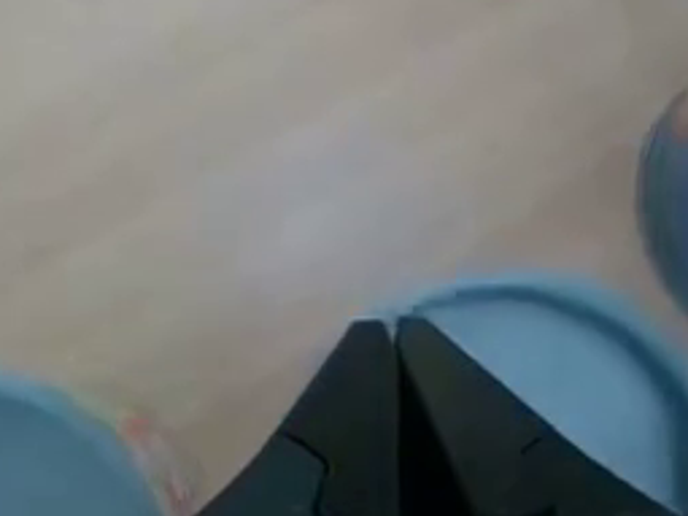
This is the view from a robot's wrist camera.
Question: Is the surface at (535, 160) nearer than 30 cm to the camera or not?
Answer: yes

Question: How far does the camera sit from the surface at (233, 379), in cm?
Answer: Somewhere near 17.5 cm.

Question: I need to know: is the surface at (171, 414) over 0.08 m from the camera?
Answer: yes

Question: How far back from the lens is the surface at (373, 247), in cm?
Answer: Estimated at 18.2 cm.

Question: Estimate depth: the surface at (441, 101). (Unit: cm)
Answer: The surface at (441, 101) sits about 18.8 cm away.

